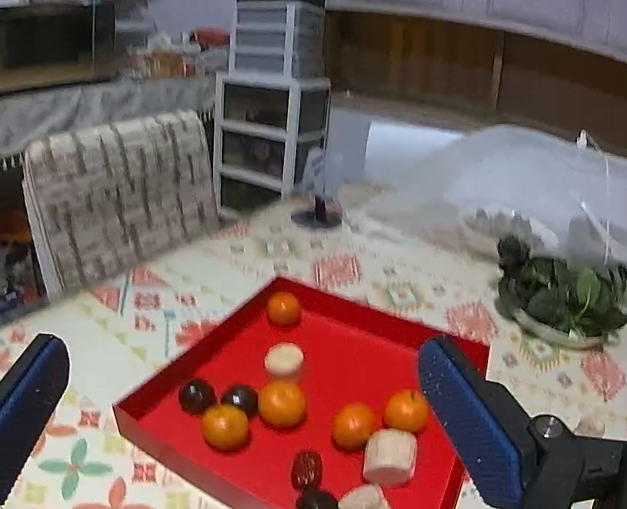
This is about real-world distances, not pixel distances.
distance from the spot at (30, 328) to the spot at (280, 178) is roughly 1362 millimeters
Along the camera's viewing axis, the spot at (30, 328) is 339 millimeters out.
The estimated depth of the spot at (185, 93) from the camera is 1490 millimeters.
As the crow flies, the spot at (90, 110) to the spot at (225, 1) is 1027 millimeters.
